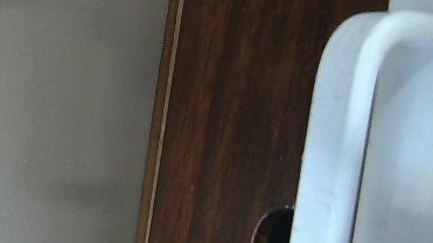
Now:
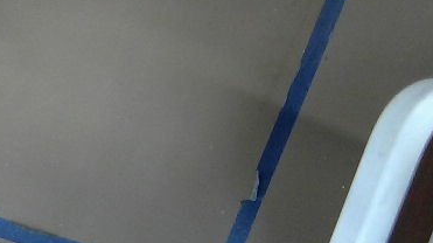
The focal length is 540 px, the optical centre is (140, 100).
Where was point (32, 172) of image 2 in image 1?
out of view
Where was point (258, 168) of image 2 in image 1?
out of view
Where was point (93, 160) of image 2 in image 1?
out of view
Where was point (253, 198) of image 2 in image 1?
out of view
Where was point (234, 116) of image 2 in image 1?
out of view
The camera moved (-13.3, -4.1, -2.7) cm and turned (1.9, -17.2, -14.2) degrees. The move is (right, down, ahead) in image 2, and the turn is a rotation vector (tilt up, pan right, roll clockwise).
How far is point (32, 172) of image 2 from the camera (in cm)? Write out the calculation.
Match in image 1: out of view, so can't triangulate
Estimated depth ≈ 26.7 cm
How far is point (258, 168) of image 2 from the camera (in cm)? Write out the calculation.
Match in image 1: out of view, so can't triangulate
Estimated depth ≈ 28.0 cm
